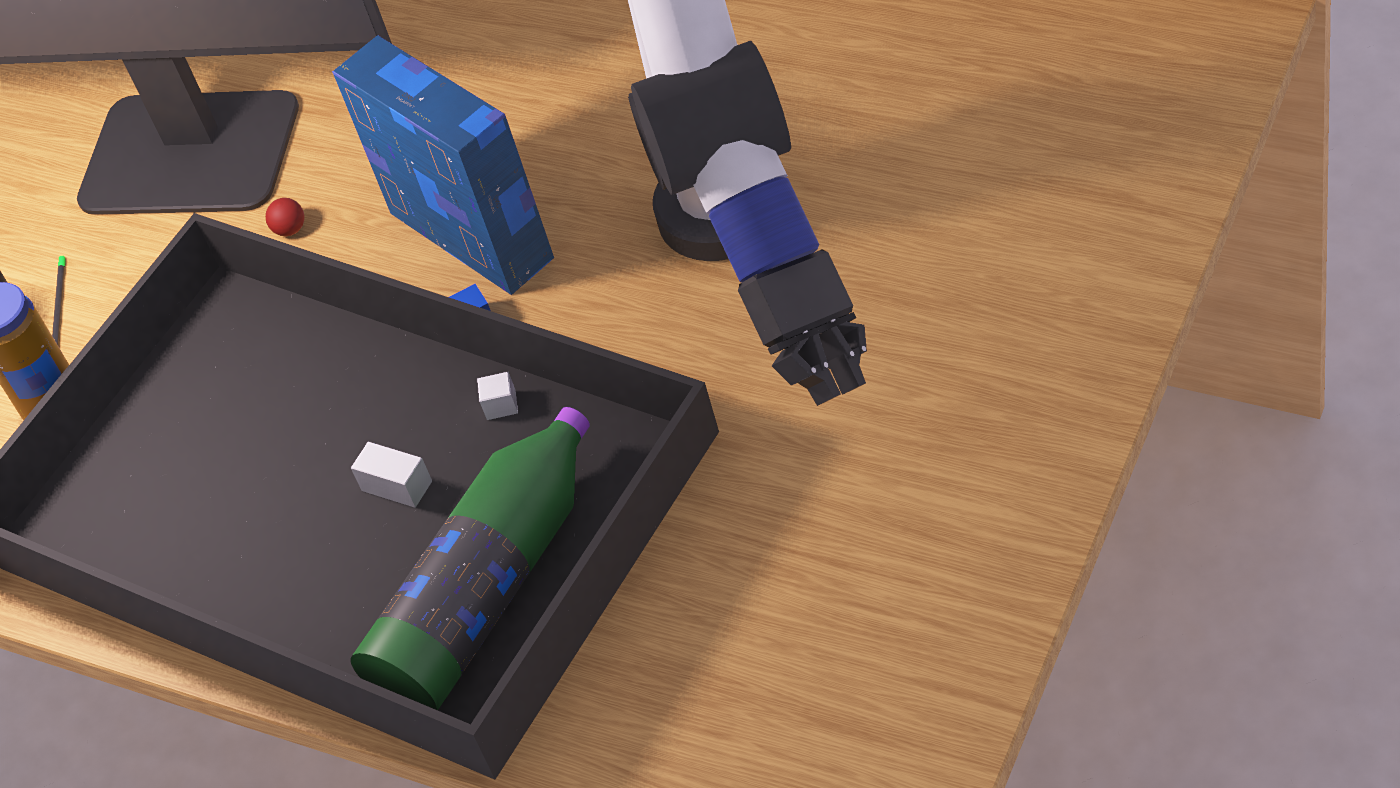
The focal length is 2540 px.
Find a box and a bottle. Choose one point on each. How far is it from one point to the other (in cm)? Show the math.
Box: pixel (391, 474), depth ≈ 235.0 cm
Bottle: pixel (474, 566), depth ≈ 221.2 cm
Offset across the image ≈ 11.7 cm
Depth offset = 235.0 − 221.2 = 13.8 cm
Straight-line distance = √(offset across the image² + depth offset²) = √(11.7² + 13.8²) = 18.1 cm
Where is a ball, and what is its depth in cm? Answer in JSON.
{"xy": [284, 216], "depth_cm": 259.4}
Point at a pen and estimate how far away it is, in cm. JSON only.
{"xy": [58, 298], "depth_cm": 261.9}
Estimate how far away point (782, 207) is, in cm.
206.5
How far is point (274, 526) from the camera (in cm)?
238.6
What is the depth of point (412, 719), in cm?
216.2
